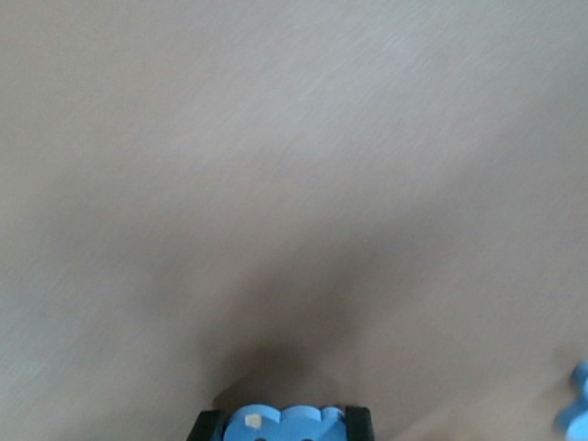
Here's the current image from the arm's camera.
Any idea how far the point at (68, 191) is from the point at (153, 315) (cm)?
4.3 cm
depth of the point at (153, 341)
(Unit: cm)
15.5 cm
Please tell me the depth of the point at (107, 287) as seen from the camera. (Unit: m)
0.153 m
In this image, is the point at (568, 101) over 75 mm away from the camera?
yes
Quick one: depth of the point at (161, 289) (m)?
0.153 m
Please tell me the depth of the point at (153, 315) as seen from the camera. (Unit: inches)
6.1 in
